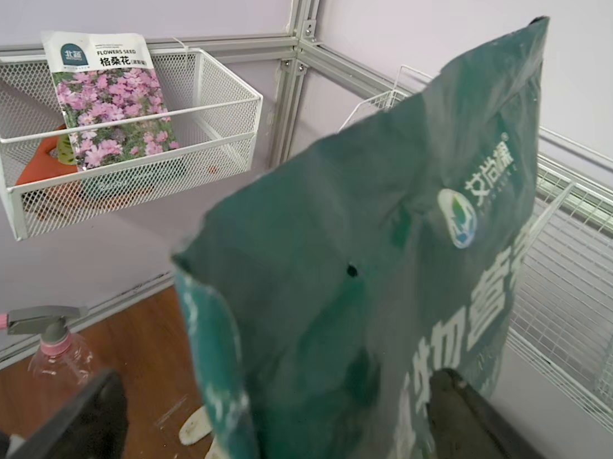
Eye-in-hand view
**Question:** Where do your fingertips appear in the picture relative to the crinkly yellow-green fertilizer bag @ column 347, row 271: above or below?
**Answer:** The fingertips appear below the crinkly yellow-green fertilizer bag @ column 347, row 271 in the picture.

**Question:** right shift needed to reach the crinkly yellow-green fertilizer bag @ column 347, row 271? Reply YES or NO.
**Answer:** YES

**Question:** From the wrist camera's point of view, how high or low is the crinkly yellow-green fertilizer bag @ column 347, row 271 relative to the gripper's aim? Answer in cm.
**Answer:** Shift 3.4 cm up to line up.

